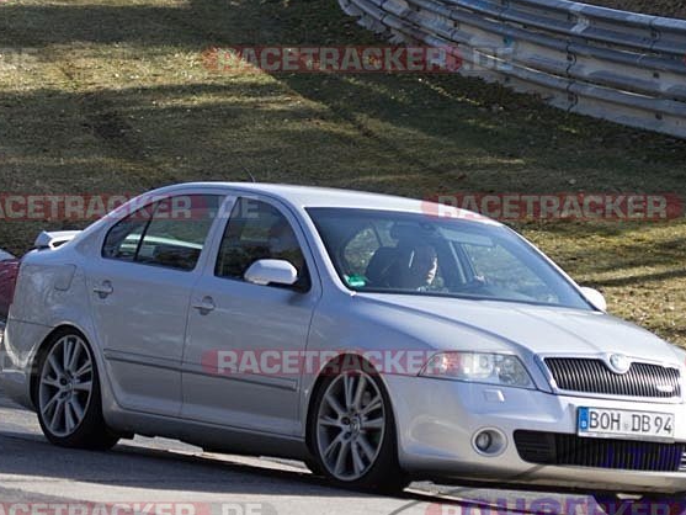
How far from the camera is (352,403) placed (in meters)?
16.5

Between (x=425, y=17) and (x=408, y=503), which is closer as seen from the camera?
(x=408, y=503)

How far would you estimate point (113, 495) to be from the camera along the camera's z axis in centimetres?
1552

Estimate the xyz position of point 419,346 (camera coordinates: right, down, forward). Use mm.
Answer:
(341, 398, 16126)

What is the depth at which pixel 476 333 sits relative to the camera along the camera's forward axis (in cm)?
1628

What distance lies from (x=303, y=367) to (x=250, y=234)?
1.55m

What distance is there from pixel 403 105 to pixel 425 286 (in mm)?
24316

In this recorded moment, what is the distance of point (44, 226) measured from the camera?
32.7 meters

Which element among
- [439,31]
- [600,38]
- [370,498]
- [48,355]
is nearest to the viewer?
[370,498]

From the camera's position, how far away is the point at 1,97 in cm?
4335

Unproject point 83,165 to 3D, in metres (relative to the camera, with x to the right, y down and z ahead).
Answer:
(-2.65, -0.94, 36.91)

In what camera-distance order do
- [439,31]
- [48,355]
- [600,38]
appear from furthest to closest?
[439,31]
[600,38]
[48,355]

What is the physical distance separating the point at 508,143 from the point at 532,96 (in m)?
3.43

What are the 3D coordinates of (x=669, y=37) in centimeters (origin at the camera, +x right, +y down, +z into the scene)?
(328, -221, 3629)

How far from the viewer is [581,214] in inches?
1262

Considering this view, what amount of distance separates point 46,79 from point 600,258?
17539 mm

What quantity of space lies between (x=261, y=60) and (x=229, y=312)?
30.3 meters

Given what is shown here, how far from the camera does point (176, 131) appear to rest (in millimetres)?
39971

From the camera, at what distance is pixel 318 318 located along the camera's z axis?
17.0m

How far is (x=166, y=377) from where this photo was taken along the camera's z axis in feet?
60.1

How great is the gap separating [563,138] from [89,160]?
4.94 meters

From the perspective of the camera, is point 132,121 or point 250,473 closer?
point 250,473

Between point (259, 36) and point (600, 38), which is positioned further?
point (259, 36)
